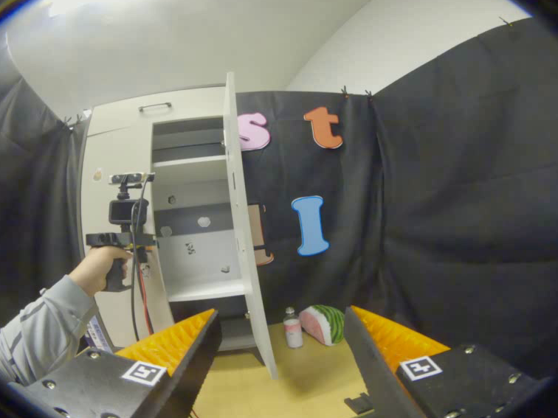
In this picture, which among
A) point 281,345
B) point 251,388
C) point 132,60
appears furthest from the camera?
point 132,60

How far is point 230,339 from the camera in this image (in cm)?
74.4

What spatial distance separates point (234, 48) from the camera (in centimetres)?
184.0

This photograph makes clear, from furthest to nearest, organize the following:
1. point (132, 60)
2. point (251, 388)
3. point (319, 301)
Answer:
point (132, 60) → point (319, 301) → point (251, 388)

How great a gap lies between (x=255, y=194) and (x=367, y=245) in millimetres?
638

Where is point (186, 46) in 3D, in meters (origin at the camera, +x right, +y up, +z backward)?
(-0.880, 1.771, -1.622)

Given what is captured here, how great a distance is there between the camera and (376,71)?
123.6 cm

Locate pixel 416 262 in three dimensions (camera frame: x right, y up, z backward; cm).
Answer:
(66.4, -29.1, -97.9)

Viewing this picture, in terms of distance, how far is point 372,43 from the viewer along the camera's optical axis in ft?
3.97

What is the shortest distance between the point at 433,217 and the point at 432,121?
50.0 cm

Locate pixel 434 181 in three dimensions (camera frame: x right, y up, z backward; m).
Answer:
(0.678, 0.140, -0.872)

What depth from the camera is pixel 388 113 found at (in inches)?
43.98

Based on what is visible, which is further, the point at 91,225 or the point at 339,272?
the point at 339,272

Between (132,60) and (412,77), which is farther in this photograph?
(132,60)

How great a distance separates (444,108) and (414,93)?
0.736ft

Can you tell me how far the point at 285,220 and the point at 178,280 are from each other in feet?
1.88

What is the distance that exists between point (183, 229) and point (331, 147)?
2.802 feet

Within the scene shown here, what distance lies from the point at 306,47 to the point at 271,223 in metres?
2.23

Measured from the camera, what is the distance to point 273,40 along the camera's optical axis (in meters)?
1.81

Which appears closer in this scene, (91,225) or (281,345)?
(91,225)

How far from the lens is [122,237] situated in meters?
0.35

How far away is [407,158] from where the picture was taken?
3.319 feet

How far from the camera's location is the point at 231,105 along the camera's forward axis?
1.556 feet
